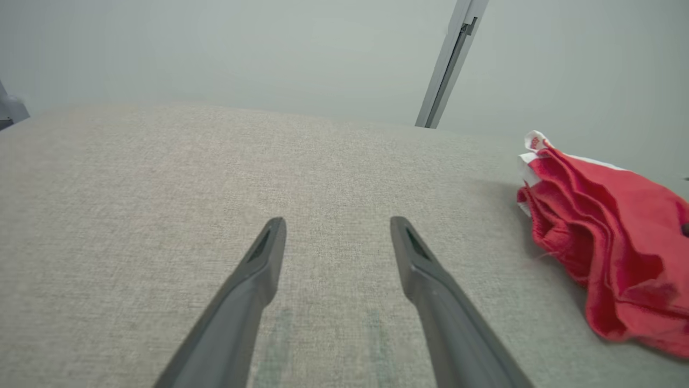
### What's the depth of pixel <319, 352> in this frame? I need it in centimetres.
~12.7 centimetres

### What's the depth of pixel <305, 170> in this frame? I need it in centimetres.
~23.9 centimetres

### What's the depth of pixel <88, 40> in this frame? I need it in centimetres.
~47.2 centimetres

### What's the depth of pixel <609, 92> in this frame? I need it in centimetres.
~61.4 centimetres

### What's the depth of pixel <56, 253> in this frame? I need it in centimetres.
~14.6 centimetres

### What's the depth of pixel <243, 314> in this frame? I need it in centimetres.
~6.6 centimetres

